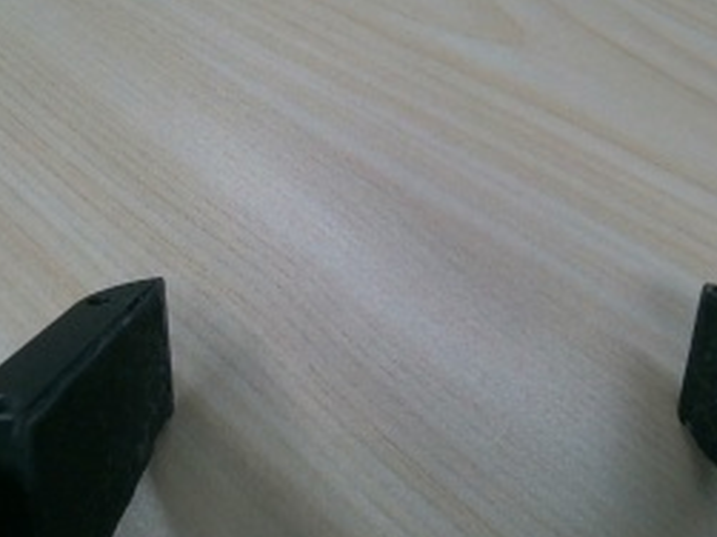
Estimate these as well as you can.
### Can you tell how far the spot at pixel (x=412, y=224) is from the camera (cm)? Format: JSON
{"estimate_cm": 12.0}

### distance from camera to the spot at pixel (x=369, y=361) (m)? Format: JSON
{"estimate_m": 0.107}

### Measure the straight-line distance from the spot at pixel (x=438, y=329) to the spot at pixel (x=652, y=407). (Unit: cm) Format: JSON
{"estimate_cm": 3.8}

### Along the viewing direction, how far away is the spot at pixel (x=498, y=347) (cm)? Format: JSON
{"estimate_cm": 10.8}

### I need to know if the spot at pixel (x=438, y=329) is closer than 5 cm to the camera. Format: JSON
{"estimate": false}

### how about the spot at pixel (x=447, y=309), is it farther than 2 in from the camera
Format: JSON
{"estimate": true}

